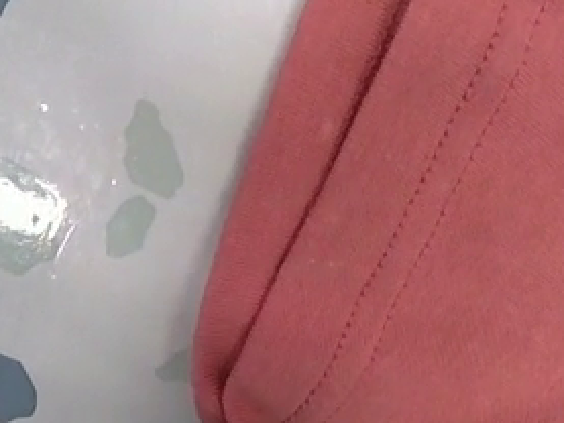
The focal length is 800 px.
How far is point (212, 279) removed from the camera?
136 mm

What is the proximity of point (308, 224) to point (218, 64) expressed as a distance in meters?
0.030

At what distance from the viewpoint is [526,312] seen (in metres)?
0.141

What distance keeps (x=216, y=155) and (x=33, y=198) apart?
0.031 metres

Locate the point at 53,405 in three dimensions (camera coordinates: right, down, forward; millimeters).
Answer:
(-42, 35, 141)

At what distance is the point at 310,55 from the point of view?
13.0 cm

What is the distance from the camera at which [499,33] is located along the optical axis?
0.131 m

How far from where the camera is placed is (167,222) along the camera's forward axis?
0.136 metres

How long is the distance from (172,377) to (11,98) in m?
0.054

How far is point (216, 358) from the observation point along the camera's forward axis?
0.139 meters

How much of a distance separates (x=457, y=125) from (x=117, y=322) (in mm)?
67

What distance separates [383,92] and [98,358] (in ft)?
0.221

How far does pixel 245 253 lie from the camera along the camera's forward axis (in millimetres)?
136

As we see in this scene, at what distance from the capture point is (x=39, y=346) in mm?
138

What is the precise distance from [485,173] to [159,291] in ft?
0.194

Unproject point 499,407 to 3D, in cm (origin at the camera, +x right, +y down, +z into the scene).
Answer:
(4.1, 3.7, 14.4)

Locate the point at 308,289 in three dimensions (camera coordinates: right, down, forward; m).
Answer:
(0.005, 0.014, 0.137)

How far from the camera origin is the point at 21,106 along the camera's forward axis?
0.129 m
